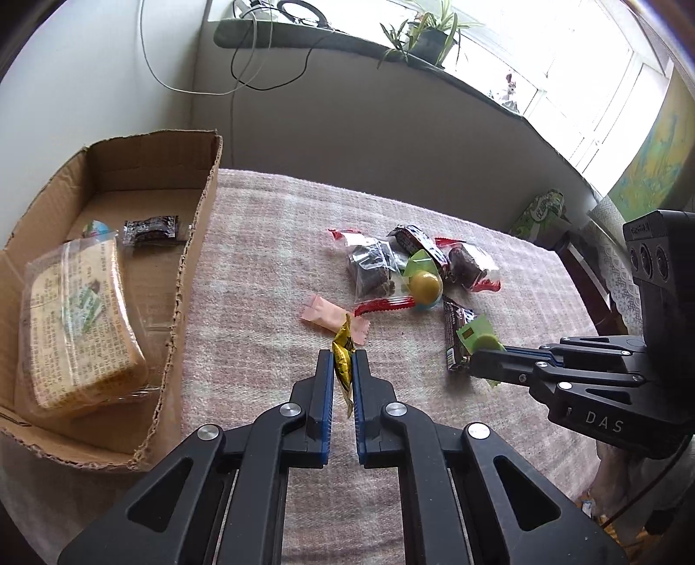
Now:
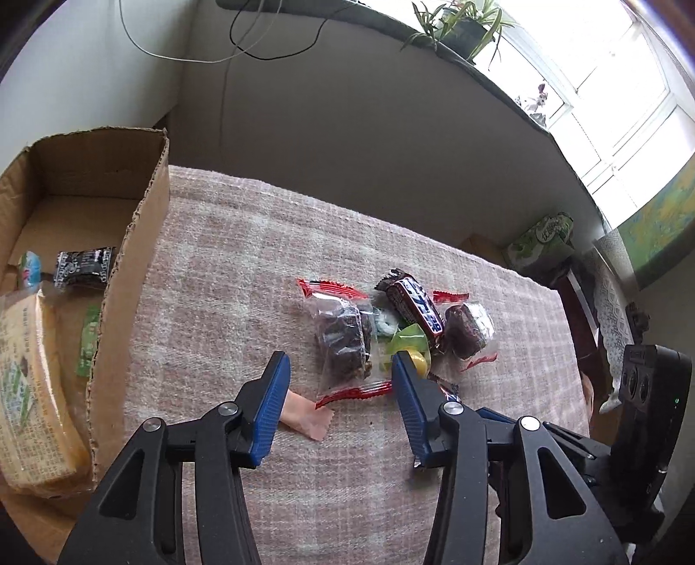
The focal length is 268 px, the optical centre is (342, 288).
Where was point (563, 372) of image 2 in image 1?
[573, 316]
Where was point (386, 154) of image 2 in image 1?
[381, 161]
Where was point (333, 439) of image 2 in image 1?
[373, 345]
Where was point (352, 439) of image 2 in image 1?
[389, 346]
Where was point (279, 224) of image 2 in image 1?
[305, 200]
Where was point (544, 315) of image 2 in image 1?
[544, 269]
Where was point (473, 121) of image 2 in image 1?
[451, 118]
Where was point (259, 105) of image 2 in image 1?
[264, 130]
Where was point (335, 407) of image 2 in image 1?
[370, 317]
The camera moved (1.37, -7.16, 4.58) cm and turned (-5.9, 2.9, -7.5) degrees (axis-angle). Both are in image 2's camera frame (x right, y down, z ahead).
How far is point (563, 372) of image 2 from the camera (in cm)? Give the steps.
Same point in image 1: (573, 316)
Lens distortion: too large to triangulate
Depth by eye ≈ 30.3 cm
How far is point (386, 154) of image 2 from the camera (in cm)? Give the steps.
Same point in image 1: (381, 161)
Lens distortion: too large to triangulate
Depth by eye ≈ 57.1 cm
